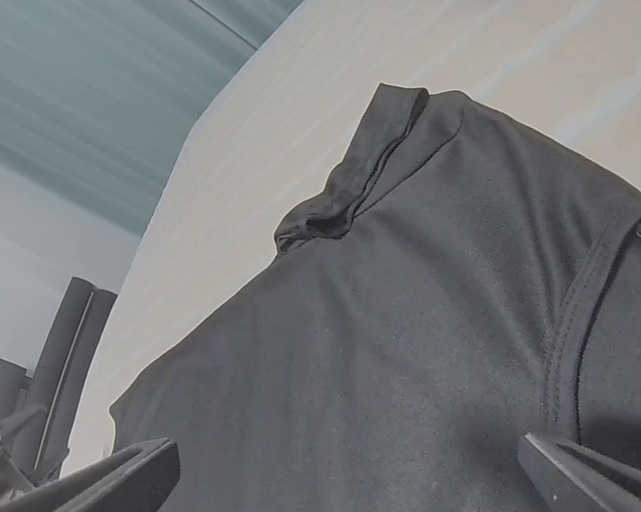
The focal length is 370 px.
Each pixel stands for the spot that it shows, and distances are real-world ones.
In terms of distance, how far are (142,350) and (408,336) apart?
502 mm

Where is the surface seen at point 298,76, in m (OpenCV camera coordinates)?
(-0.038, -0.287, 0.568)

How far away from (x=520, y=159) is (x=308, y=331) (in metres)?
0.159

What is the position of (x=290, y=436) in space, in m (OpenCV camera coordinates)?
(-0.018, 0.102, 0.200)

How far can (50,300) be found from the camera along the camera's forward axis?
200.9 cm

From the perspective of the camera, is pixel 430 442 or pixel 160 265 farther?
pixel 160 265

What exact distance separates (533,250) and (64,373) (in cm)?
238.6

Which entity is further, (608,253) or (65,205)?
(65,205)

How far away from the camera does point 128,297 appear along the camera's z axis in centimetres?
82.0

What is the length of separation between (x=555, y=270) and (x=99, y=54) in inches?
77.57

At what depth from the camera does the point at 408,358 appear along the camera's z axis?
167mm

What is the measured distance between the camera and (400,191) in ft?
0.760

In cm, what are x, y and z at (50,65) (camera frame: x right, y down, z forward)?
(-132.5, -92.6, 148.3)

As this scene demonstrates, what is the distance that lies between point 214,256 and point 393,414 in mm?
352

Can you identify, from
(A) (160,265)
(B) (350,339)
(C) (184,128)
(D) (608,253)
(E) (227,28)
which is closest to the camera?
(D) (608,253)

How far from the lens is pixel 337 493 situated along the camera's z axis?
15.7 cm

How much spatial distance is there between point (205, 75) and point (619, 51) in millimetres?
1703

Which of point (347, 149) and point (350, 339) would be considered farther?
point (347, 149)

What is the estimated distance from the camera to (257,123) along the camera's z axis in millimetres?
615

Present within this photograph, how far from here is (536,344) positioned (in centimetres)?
12.3

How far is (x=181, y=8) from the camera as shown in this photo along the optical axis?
1.303 meters

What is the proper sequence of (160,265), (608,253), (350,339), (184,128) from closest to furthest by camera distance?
(608,253) < (350,339) < (160,265) < (184,128)

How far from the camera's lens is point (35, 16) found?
50.01 inches
